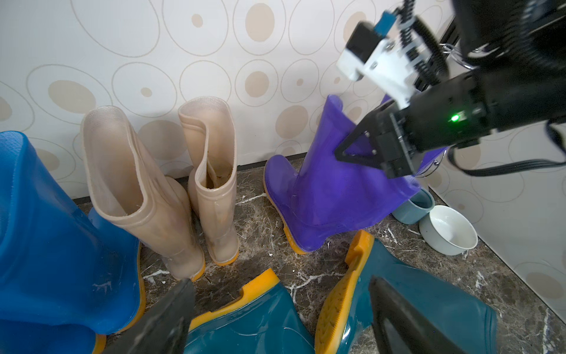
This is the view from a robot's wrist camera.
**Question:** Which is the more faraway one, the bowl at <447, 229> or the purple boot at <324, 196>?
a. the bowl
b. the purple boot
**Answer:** a

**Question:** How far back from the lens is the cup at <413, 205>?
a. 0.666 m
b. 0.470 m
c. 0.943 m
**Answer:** b

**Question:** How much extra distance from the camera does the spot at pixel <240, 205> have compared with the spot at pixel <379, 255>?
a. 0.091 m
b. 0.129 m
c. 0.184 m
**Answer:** a

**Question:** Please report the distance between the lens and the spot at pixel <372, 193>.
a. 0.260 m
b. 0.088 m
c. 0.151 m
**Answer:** a

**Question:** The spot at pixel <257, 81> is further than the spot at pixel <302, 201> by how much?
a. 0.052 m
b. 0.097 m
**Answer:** b

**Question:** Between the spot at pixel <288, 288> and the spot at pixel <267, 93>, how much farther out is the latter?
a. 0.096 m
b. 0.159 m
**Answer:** a

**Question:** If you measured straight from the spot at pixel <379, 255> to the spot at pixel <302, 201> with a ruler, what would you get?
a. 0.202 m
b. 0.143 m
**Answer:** a

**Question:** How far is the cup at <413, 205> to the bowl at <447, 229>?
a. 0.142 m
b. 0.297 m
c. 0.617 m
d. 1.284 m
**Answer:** a

